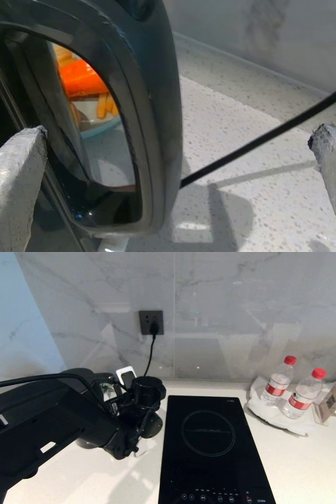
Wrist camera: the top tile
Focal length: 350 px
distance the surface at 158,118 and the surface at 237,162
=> 26.9 centimetres
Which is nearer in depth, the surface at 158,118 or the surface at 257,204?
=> the surface at 158,118
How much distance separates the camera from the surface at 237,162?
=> 37.3 centimetres
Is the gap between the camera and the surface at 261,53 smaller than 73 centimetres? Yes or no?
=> yes
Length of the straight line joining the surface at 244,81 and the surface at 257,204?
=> 13.6 centimetres
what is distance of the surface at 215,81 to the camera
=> 41.5 centimetres
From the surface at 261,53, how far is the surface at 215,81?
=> 6.5 centimetres
